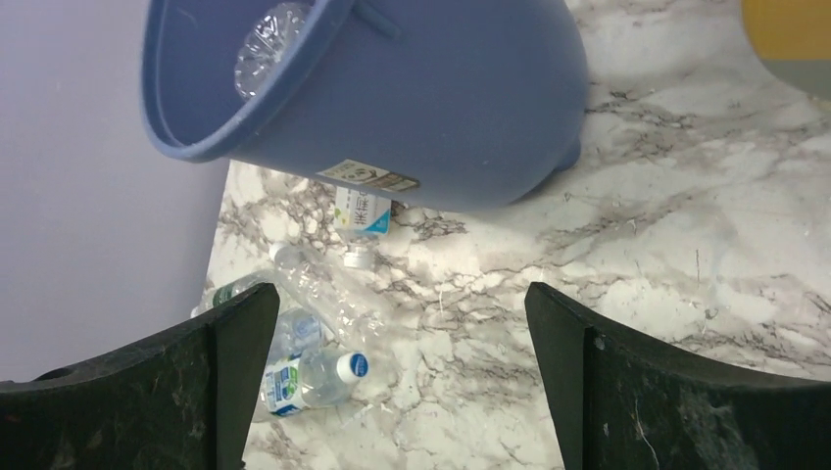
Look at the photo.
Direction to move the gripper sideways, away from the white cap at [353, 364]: right.
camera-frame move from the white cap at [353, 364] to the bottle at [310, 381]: 4.8cm left, 2.1cm down and 1.0cm forward
